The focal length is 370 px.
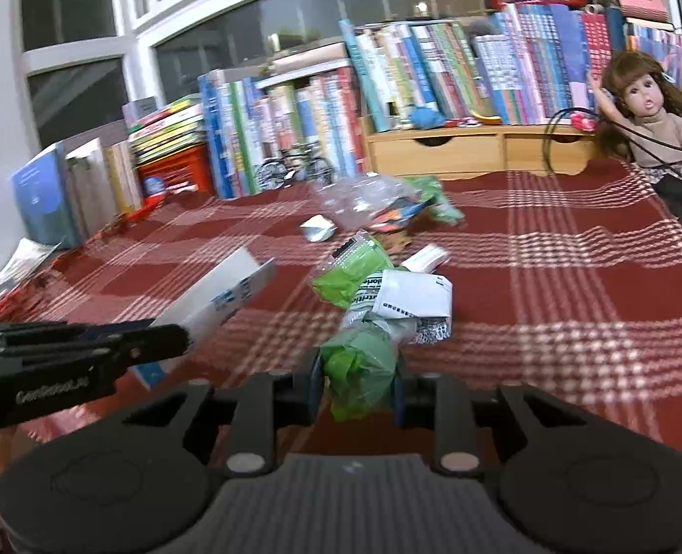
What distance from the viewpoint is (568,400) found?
6.96 inches

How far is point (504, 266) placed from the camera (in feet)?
1.05

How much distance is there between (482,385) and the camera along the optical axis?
0.678 feet

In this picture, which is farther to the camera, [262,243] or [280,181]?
[280,181]

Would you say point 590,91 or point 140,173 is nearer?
point 590,91

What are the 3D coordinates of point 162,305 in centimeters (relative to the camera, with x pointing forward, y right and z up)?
(37.8, -20.1, -3.2)

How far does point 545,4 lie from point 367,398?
722mm

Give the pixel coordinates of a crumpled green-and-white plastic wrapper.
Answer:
(373, 329)

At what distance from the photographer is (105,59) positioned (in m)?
0.82

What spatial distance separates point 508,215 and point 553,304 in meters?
0.19

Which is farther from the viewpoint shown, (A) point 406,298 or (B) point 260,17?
(B) point 260,17

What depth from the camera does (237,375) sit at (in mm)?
260

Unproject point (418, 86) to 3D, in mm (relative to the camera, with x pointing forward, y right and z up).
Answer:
(632, 148, 367)

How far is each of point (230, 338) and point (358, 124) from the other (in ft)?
1.68

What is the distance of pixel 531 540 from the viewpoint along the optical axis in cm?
3.6

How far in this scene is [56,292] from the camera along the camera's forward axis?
17.97 inches

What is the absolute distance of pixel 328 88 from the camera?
659 mm

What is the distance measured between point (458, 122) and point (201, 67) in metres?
0.86
